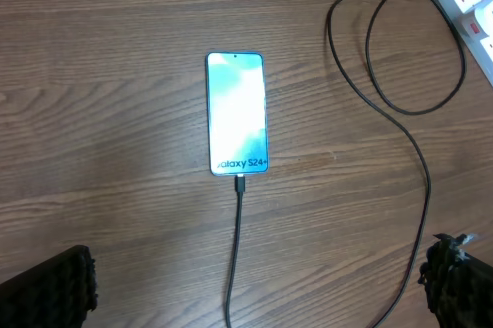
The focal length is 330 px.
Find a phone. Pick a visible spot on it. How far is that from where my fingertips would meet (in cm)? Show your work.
Where the fingertips would meet: pixel (247, 263), depth: about 9.5 cm
Phone: pixel (237, 113), depth: about 42.1 cm
Ahead = object depth - fingertip depth = 42.1 - 9.5 = 32.6 cm
Right of the fingertips: about -1.6 cm
Down from the fingertips: about -7.9 cm
Distance = sqrt(ahead^2 + right^2 + down^2) = sqrt(32.6^2 + (-1.6)^2 + (-7.9)^2) = 33.6 cm
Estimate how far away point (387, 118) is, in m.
0.442
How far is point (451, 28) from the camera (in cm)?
52.2
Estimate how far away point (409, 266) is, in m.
0.483
